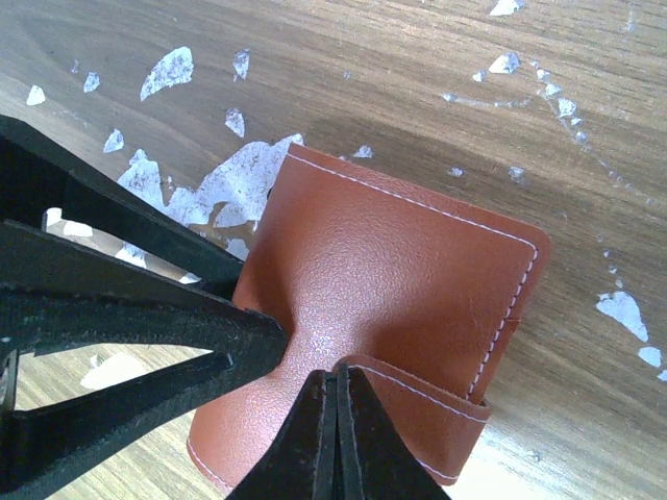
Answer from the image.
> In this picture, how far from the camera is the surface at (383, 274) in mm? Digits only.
104
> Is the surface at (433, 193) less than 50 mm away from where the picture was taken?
nope
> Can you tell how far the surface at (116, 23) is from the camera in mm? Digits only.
156
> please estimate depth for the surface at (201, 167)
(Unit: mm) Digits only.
144
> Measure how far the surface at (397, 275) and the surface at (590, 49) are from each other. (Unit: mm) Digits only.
73
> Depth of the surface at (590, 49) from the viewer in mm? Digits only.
99
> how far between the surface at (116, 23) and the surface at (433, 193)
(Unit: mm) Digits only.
142
